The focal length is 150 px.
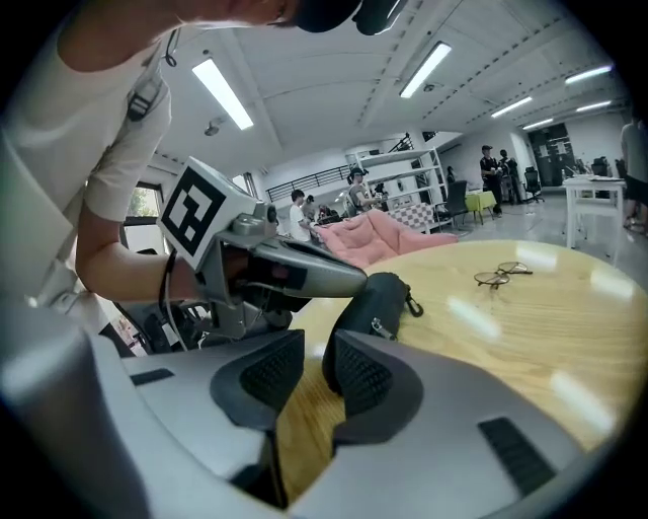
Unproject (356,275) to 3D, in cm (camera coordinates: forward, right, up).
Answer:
(13.7, 3.1, -1.7)

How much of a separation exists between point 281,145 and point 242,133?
1.035 m

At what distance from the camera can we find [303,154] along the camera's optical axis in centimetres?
359.0

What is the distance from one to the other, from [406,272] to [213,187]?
14.12 inches

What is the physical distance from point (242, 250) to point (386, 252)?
1118 mm

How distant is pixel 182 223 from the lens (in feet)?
0.288

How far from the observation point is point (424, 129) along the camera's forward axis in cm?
291.2

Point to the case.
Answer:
(373, 302)

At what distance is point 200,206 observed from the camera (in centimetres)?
8.8

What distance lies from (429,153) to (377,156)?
1.584 meters

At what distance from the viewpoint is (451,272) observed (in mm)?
243

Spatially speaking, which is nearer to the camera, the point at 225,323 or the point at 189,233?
the point at 189,233

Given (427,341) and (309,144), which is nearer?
(427,341)

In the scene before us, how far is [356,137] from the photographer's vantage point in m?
3.278

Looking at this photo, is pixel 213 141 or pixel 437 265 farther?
pixel 213 141

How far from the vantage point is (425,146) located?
297.1 centimetres

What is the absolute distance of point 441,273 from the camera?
25.3 cm

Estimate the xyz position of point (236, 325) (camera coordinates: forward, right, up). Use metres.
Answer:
(0.128, -0.083, -0.067)
